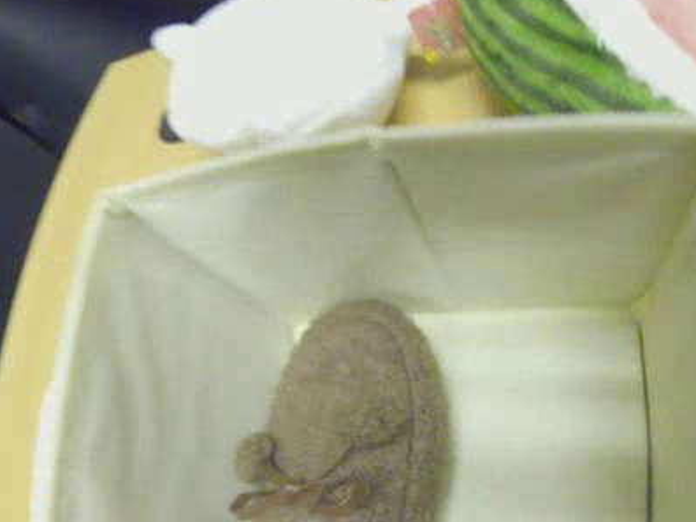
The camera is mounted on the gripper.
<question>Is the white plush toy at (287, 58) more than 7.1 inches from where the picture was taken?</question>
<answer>Yes.</answer>
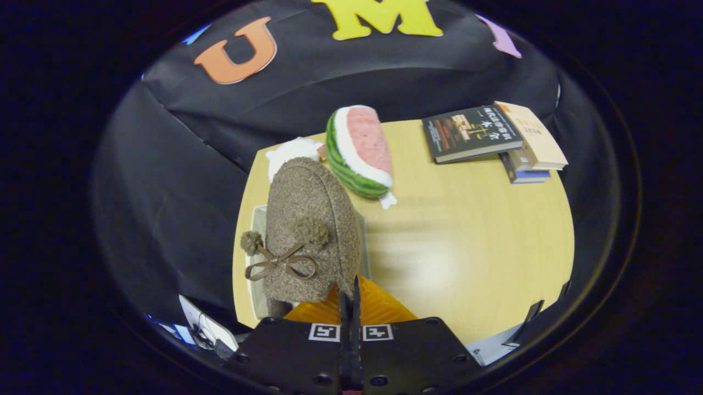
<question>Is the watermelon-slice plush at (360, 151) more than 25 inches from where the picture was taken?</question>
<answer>No.</answer>
